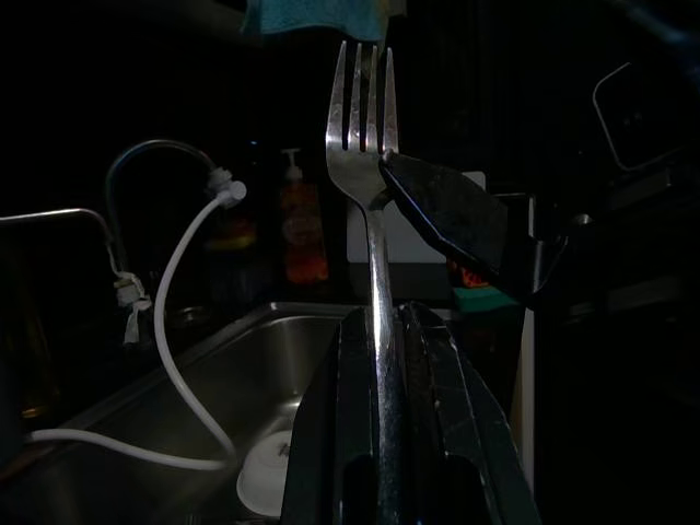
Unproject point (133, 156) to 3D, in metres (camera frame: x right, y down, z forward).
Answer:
(-0.311, -0.139, 0.627)

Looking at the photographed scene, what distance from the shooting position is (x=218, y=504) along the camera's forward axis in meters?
0.567

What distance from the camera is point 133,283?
1.924 ft

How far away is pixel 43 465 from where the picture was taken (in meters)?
0.444

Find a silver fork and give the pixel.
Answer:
(373,219)

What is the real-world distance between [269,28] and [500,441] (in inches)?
20.51

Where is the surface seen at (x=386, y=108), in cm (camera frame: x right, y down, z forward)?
(1.2, -4.9, 14.7)

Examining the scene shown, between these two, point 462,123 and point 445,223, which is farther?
point 462,123

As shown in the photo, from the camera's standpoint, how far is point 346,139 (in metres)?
0.141

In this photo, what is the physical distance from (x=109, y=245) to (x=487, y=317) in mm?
534

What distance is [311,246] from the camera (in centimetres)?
83.6

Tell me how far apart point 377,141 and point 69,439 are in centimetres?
52.3

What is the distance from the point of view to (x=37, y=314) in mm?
506

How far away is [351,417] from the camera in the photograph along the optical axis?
0.070 m

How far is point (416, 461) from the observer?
6.9 centimetres

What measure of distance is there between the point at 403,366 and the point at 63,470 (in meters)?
0.524

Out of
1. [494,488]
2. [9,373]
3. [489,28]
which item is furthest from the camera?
[489,28]

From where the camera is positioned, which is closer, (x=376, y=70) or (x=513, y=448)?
(x=513, y=448)
